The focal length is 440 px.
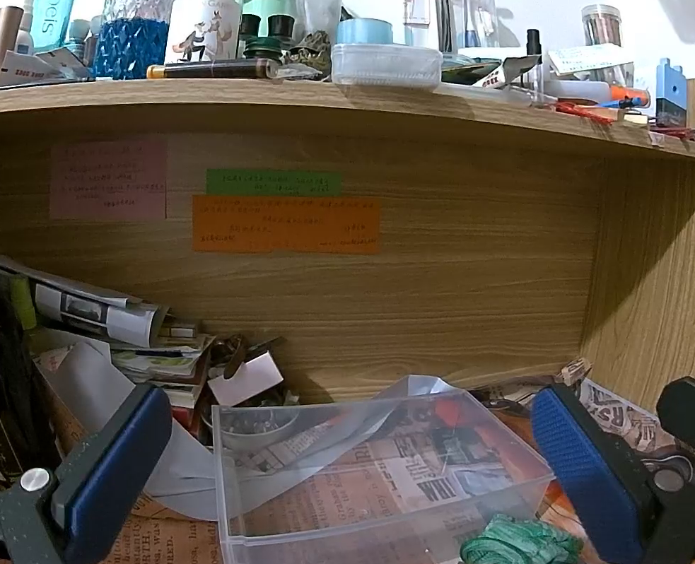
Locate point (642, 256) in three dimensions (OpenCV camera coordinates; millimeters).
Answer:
(363, -28, 446)

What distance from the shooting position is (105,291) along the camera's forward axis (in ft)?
1.120

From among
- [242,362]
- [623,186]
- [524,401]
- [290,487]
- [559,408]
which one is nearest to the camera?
[559,408]

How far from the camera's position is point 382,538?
0.831 ft

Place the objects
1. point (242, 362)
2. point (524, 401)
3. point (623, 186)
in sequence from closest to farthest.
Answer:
point (242, 362), point (623, 186), point (524, 401)

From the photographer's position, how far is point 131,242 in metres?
0.436

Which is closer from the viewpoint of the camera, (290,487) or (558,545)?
(558,545)

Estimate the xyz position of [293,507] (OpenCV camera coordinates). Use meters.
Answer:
(-0.048, 0.201, 0.347)

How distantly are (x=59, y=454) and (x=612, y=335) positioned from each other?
0.634 meters

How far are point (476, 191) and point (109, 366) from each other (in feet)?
1.417

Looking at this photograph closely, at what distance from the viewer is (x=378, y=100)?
24.1 cm

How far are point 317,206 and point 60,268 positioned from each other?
309mm

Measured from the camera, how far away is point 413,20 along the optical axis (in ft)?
1.294

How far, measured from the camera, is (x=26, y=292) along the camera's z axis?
29.3cm

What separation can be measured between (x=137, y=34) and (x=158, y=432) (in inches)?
10.74

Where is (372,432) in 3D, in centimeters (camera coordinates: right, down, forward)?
(2.6, 16.0, 44.1)

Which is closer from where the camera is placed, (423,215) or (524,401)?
(423,215)

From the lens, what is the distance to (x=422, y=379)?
53.2 cm

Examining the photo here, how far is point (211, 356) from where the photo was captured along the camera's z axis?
0.439m

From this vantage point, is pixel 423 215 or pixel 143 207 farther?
pixel 423 215

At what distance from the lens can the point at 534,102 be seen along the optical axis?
267 millimetres

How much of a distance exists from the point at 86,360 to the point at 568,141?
44.3 centimetres

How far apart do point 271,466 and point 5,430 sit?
0.819ft
